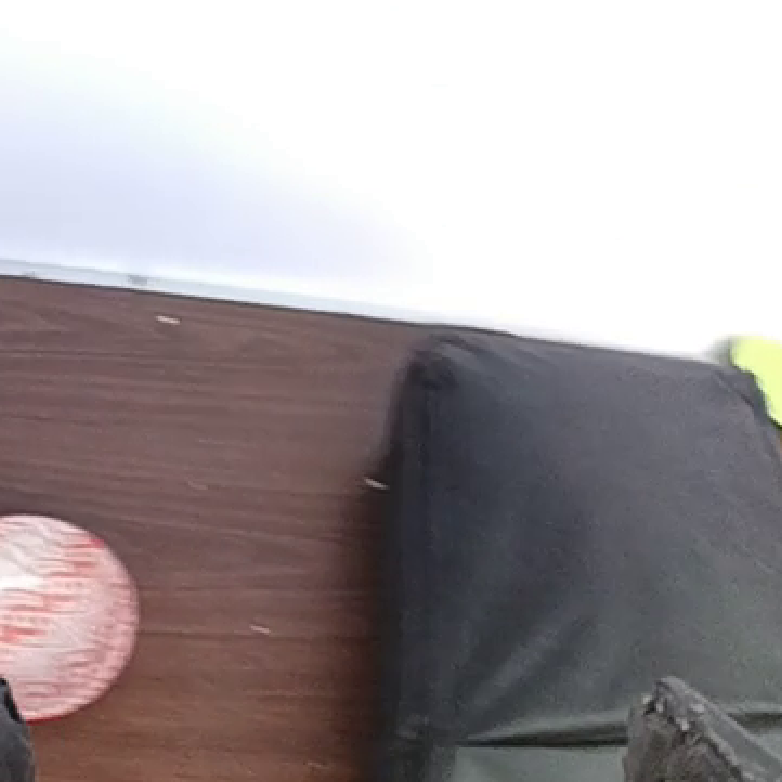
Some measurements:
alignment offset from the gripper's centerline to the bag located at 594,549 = Right 13.8 centimeters, then down 15.0 centimeters.
